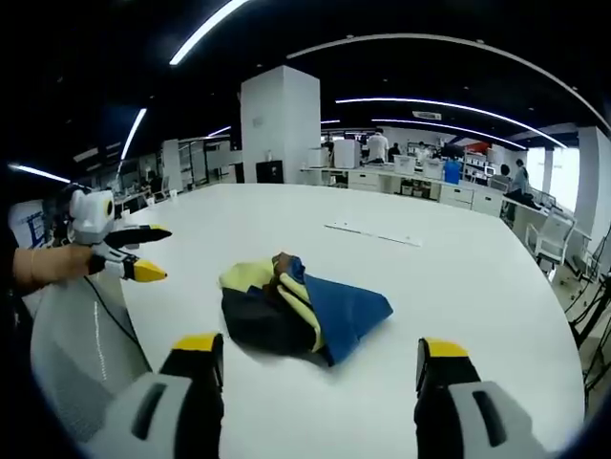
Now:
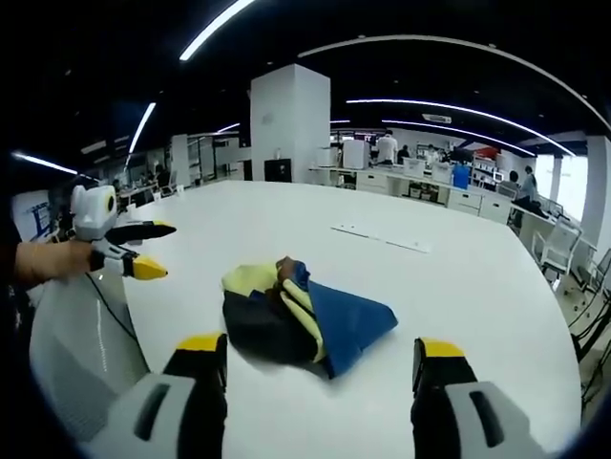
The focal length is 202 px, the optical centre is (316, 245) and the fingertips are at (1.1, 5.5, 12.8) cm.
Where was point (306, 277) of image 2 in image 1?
[302, 271]
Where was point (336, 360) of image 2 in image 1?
[334, 348]
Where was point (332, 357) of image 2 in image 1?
[331, 345]
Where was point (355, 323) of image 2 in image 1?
[351, 313]
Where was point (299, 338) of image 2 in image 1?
[297, 329]
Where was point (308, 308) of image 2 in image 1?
[305, 299]
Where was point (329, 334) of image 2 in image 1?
[327, 324]
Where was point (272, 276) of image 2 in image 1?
[269, 272]
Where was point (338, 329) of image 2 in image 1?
[335, 319]
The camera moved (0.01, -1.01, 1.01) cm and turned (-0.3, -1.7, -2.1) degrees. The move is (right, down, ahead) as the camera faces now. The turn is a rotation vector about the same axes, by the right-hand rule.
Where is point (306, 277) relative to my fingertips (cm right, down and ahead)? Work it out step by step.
In image 1: (302, 271)
Lens distortion: small
With the camera's turn undone = (302, 271) rotated by (0.3, 1.7, 2.1) degrees = (307, 269)
Parallax in y = 269 - 277 = -8 px, too small to triangulate
Depth by eye ~ 30.3 cm
Right of the camera ~ -1.6 cm
Down from the camera ~ 5.0 cm
Offset = (right, down, depth) - fingertips = (-1.6, 5.0, 30.3) - (1.1, 5.5, 12.8) = (-2.7, -0.5, 17.5) cm
Between the fingers? no
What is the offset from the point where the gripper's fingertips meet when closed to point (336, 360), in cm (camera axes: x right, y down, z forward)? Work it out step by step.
In image 1: (334, 348)
Lens distortion: too large to triangulate
Depth by eye ~ 18.9 cm
Right of the camera ~ 2.1 cm
Down from the camera ~ 12.2 cm
Offset = (right, down, depth) - fingertips = (2.1, 12.2, 18.9) - (1.1, 5.5, 12.8) = (1.0, 6.7, 6.1) cm
Between the fingers? no
